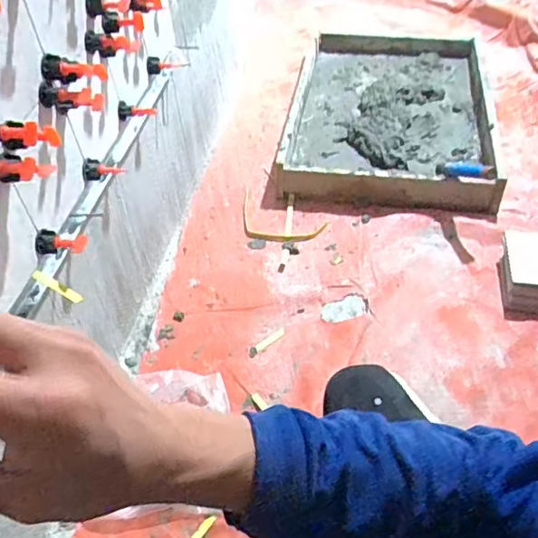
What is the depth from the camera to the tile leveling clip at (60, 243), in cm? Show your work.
Edges: (34, 242), (88, 242)
Real span parallel to the image plane ≈ 6.6 cm
Span in pixels = 88 − 34 = 54 px
Focal length ≈ 550 px
Depth = focal length × real span / span in pixels = 550 × 6.6 / 54 = 67.2 cm
